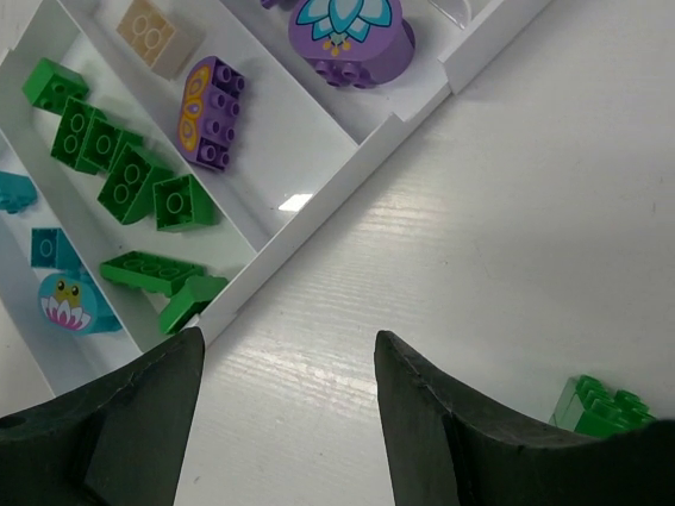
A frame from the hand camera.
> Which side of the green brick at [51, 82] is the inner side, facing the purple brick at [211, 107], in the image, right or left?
Right
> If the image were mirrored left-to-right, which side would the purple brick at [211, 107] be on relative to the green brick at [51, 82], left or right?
Left
